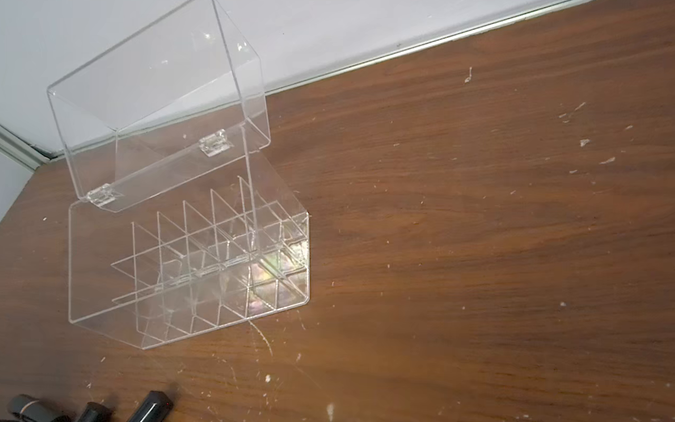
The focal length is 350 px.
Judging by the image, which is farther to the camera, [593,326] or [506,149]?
[506,149]

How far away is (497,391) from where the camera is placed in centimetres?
19.5

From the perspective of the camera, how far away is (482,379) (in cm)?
20.2

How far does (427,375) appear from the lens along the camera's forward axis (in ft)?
0.704

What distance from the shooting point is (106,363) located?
33.8 centimetres

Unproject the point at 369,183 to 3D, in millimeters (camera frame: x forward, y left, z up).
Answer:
(331, -31, 22)

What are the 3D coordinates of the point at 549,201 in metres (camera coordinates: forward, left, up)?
(0.251, -0.151, 0.006)

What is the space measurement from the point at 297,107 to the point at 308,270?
8.95 inches

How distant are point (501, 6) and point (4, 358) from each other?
0.675 metres

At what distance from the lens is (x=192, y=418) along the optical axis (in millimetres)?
263

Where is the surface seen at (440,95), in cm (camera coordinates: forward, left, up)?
(36.2, -10.3, 10.5)

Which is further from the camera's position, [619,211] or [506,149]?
[506,149]

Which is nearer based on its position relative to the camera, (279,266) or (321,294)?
(321,294)

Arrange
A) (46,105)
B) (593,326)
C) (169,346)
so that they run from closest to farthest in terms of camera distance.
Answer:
(593,326) → (169,346) → (46,105)

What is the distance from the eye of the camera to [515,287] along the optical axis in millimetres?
225

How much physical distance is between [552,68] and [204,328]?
37.6 cm

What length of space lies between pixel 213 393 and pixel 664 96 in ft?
1.308

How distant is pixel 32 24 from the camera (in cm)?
51.2

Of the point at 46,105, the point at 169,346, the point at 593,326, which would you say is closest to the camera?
the point at 593,326

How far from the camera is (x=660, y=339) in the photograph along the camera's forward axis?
18.0 centimetres

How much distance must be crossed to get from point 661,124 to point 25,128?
93.6 centimetres

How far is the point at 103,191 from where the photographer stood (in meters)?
0.308

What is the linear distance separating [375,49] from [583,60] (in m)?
0.223
